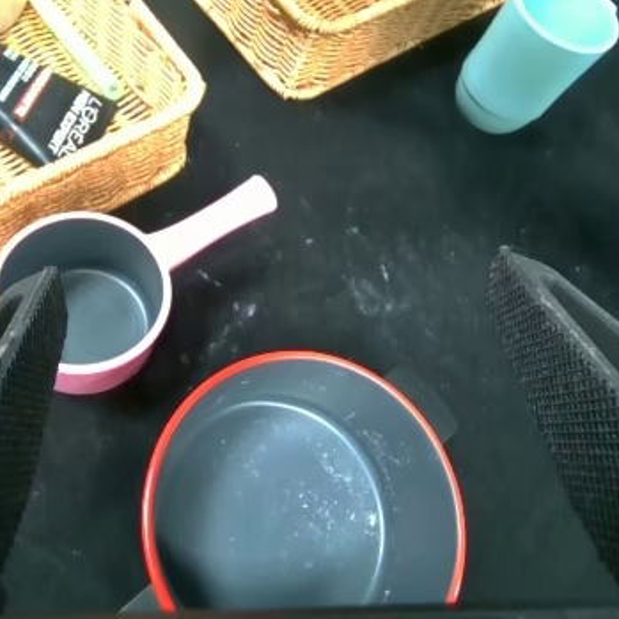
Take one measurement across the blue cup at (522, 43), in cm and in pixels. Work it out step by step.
Physical size ≈ 7.4 cm
Edges: (495, 16), (567, 88)
Apparent size = √((567 − 495)² + (88 − 16)²) = 102 px
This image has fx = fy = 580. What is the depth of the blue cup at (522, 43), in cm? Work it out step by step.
Distance = focal length × physical size ÷ apparent size = 580 × 7.4 ÷ 102 = 42.1 cm
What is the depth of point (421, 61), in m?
0.49
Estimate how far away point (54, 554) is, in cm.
27.7
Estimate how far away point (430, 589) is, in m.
0.26
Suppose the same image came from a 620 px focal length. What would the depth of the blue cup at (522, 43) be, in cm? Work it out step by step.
Distance = focal length × physical size ÷ apparent size = 620 × 7.4 ÷ 102 = 45.0 cm
